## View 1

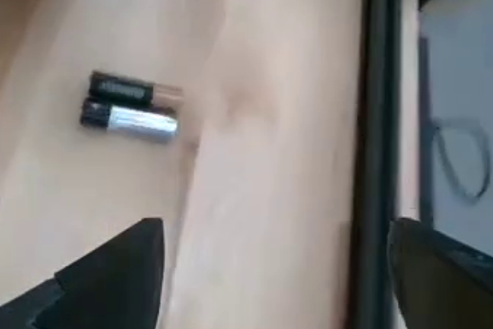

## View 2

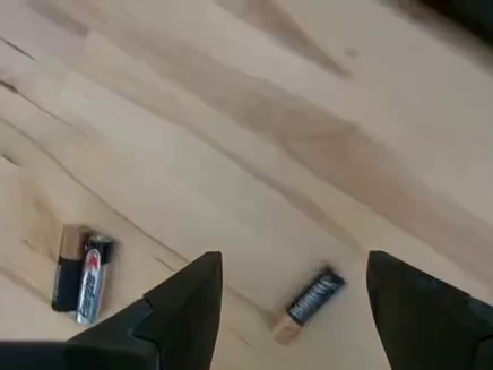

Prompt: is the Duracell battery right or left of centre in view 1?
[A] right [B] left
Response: [B] left

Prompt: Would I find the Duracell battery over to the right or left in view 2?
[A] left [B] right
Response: [B] right

